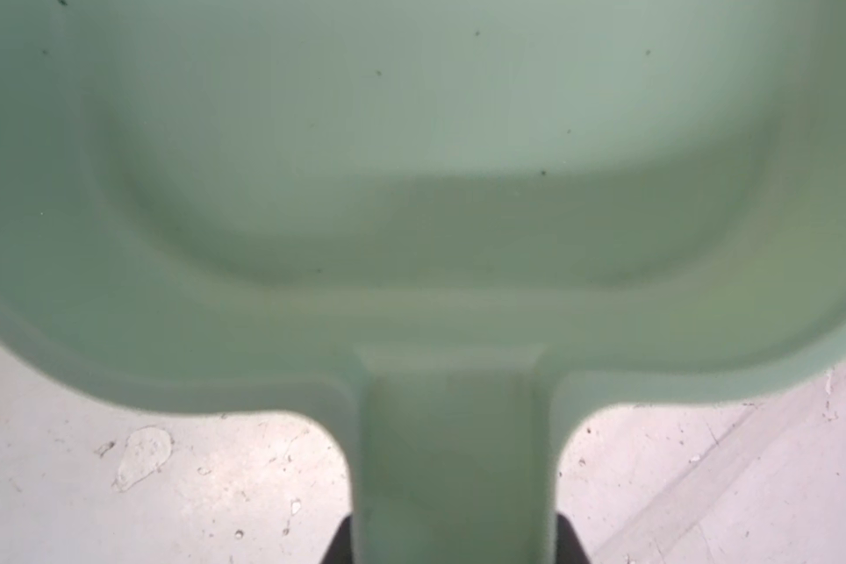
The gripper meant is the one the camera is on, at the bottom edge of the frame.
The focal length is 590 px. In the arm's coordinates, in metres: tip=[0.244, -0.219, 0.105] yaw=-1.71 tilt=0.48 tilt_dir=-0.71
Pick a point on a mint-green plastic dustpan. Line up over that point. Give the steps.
Mint-green plastic dustpan: pixel (434, 34)
Where the gripper would land: (453, 558)
Offset right in the image: about 0.000 m
Offset up in the image: about 0.079 m
Image right, in the arm's axes = (cos(yaw), sin(yaw)) = (cos(-1.71), sin(-1.71)) = (-0.139, -0.990)
Image up, in the arm's axes = (-sin(yaw), cos(yaw)) = (0.990, -0.139)
Move = offset right * image right + offset up * image up = 0.000 * (-0.139, -0.990) + 0.079 * (0.990, -0.139) = (0.078, -0.011) m
Goal = tip + move = (0.244, -0.219) + (0.078, -0.011) = (0.322, -0.230) m
Length of the move = sqrt(0.078^2 + (-0.011)^2) = 0.079 m
Lined up before moving (within 0.02 m)? 0.079 >= 0.02, so no
